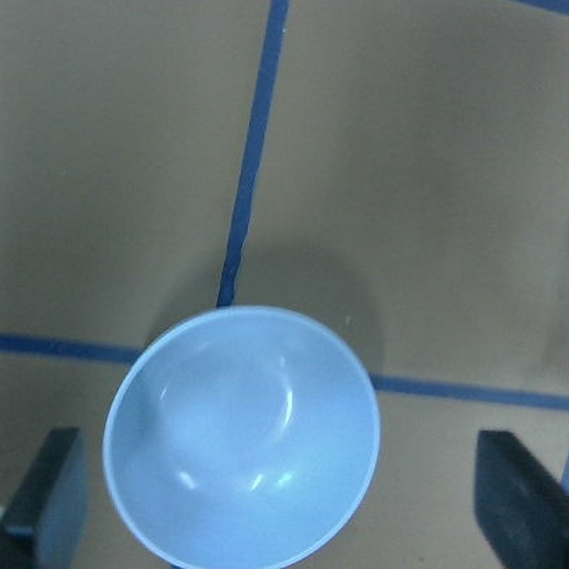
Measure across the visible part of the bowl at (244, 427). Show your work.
Physical size ≈ 13.5 cm
Opposite edges: (104, 437), (378, 437)
Size in pixels = 378 - 104 = 274 px
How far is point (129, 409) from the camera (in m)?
0.316
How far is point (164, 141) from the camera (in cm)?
33.4
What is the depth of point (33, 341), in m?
0.335
